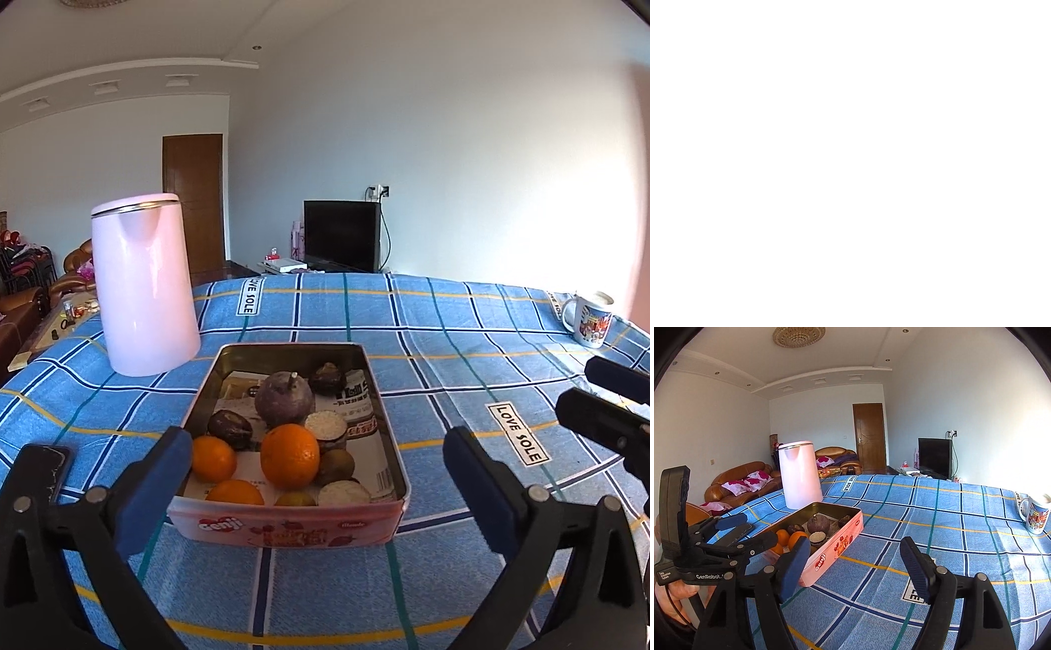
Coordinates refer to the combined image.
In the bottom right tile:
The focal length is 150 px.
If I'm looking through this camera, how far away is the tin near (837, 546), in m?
0.258 m
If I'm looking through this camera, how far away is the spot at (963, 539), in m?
0.252 m
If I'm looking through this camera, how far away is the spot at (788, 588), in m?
0.069 m
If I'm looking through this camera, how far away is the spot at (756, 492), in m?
2.070 m
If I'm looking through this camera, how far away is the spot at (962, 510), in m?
0.346 m
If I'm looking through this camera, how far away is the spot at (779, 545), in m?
0.254 m
